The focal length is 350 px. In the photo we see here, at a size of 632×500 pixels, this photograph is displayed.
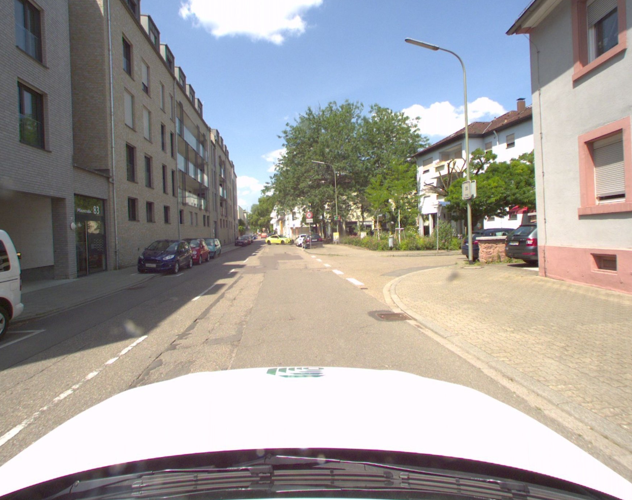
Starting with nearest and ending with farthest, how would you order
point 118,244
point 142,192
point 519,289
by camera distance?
point 519,289 < point 118,244 < point 142,192

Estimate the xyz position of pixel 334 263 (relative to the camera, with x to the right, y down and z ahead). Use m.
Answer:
(0.84, 0.62, 17.92)

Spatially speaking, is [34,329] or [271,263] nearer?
[34,329]

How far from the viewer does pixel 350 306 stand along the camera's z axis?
292 inches

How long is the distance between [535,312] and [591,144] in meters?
4.47

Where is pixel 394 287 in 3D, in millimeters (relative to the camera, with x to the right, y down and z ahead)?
(2051, 975, 9768)

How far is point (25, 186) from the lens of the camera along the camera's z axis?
10.3 m

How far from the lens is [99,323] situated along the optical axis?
21.0 ft

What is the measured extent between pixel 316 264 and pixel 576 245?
10525mm

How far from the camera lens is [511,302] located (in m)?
7.10

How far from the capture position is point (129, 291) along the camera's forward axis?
33.8ft

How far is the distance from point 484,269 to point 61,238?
15227 millimetres

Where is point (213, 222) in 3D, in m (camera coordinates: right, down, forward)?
(-12.66, -3.36, 42.01)

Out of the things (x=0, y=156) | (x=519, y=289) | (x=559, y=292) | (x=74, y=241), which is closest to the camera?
(x=559, y=292)

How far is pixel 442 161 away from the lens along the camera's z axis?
35100mm

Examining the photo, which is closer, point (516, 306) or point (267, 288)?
point (516, 306)

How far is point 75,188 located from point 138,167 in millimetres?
6597

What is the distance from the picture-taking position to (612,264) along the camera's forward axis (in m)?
7.83

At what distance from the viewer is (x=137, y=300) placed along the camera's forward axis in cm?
875

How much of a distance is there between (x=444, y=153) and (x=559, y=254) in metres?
31.1

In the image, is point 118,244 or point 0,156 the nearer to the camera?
point 0,156

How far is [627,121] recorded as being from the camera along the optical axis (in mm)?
6979

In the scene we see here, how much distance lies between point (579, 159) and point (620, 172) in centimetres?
98
